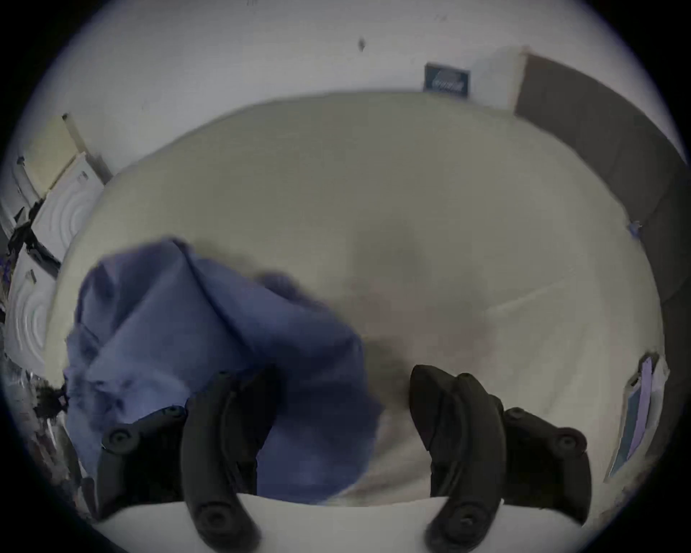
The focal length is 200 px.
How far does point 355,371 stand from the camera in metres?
0.108

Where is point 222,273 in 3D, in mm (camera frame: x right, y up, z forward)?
(-91, 3, 135)

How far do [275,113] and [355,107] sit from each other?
20.2cm

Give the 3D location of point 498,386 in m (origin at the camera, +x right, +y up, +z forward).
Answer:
(0.092, -0.066, 0.088)

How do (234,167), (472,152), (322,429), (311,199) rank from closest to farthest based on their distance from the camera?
(322,429) < (311,199) < (472,152) < (234,167)

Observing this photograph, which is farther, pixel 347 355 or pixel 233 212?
pixel 233 212

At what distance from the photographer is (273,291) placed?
0.430 feet

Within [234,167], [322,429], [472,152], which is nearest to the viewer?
[322,429]

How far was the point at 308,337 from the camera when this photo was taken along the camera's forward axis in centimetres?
11.9

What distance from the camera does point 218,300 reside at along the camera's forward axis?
0.130 meters

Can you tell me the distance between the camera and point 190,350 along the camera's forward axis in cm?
10.7

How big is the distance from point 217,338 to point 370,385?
105 mm

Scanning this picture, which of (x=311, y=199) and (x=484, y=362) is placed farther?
(x=311, y=199)

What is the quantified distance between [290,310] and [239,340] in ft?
0.149

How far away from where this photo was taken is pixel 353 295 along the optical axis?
12.6 centimetres

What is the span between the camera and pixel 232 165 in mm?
238

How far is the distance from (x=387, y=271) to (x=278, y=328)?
7.9cm

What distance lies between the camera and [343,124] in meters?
0.271

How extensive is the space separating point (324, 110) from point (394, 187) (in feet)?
1.022

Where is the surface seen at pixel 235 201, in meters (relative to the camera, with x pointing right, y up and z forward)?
(-0.117, 0.081, 0.189)

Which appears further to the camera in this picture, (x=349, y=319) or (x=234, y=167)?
(x=234, y=167)

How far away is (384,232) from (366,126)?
8.91 inches

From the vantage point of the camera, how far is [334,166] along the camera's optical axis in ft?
0.662
